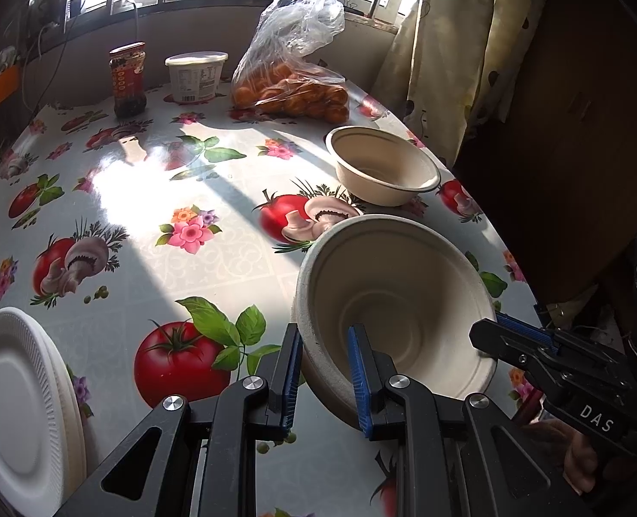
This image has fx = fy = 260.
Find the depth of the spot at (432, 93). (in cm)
About 46.5 centimeters
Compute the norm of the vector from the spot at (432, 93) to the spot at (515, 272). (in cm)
About 43.1 centimeters
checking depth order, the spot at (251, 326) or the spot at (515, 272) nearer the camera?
The spot at (251, 326)
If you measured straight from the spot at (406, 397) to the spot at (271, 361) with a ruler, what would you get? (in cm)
About 5.1 centimeters
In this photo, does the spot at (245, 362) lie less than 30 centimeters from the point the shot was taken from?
Yes
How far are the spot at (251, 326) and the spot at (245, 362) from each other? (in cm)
About 2.7 centimeters
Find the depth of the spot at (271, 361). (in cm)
About 9.4 centimeters
